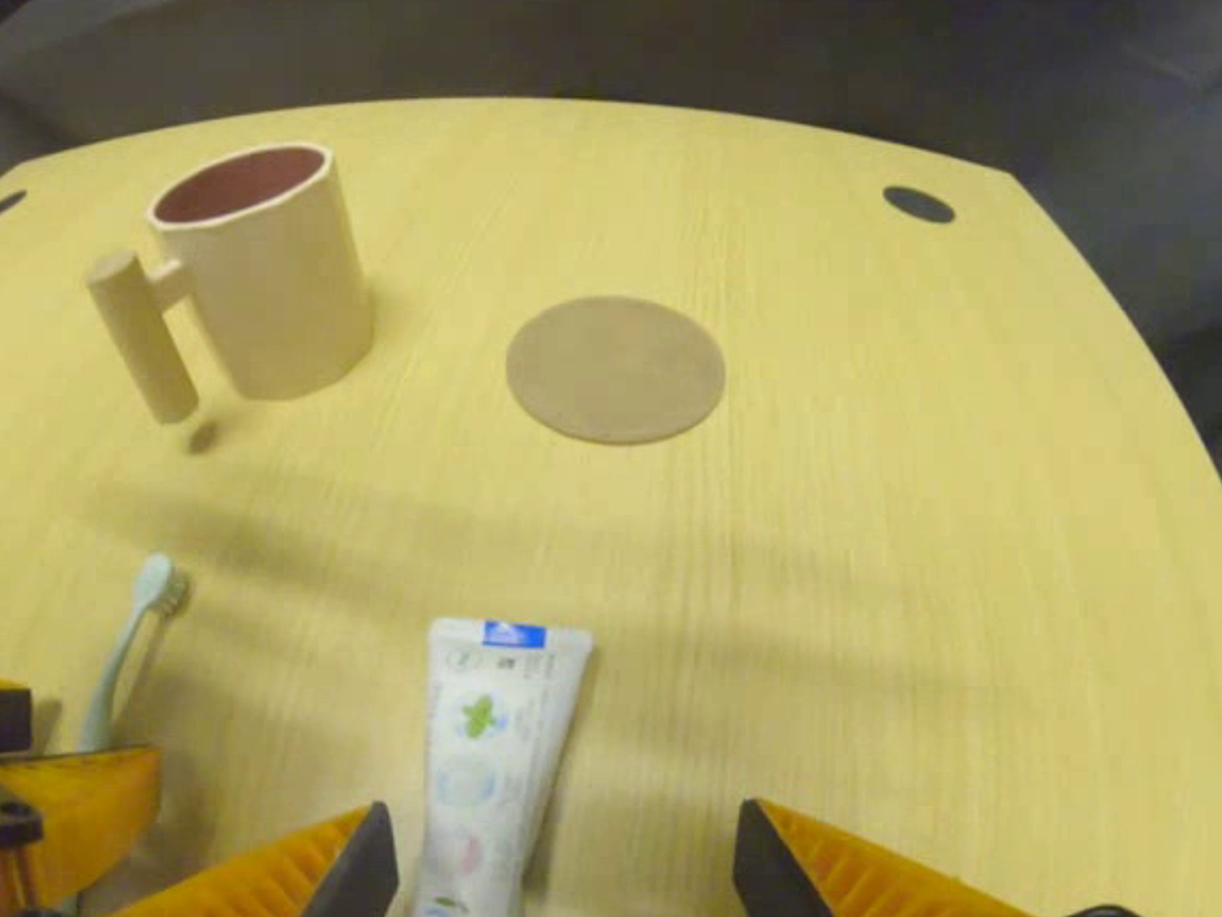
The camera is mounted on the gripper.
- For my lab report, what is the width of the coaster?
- 9.5 cm.
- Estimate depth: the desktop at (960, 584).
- 23.0 cm.
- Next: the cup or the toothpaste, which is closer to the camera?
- The toothpaste.
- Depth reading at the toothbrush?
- 20.4 cm.
